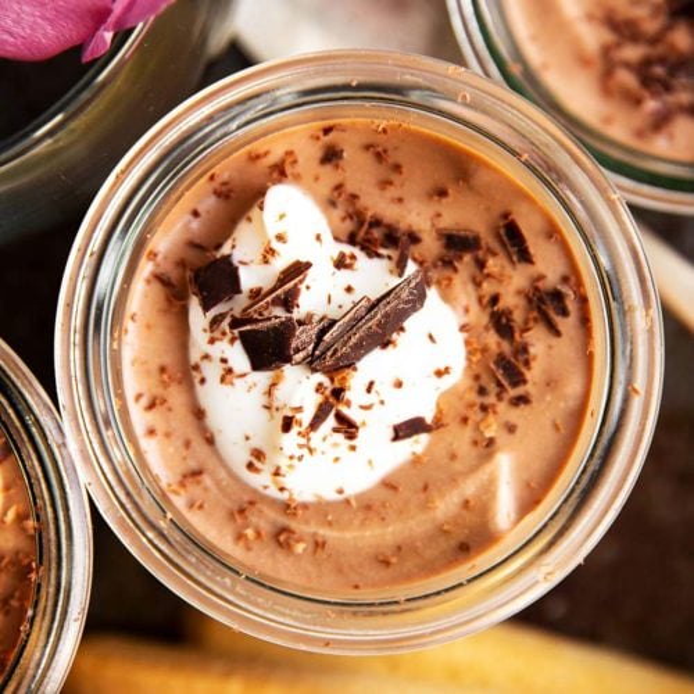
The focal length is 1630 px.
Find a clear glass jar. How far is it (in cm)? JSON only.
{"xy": [497, 143], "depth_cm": 23.7}
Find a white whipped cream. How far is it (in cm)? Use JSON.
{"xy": [300, 387], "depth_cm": 22.2}
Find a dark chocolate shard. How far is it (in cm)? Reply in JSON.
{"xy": [374, 325], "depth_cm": 22.0}
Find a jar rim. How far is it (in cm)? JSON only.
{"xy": [93, 362], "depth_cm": 23.2}
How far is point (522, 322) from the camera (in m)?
0.229
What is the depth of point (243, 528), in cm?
23.3
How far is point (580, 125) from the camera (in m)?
0.258
